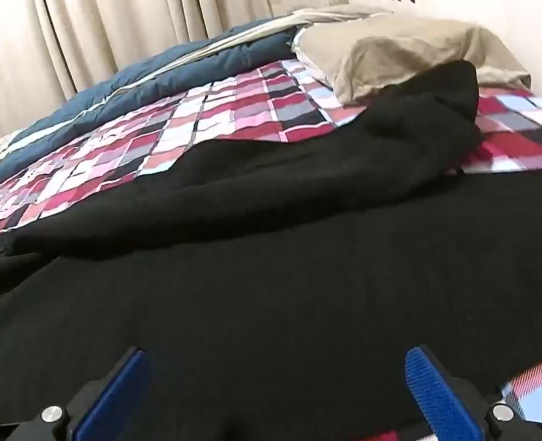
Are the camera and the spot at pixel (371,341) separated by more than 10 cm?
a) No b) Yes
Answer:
b
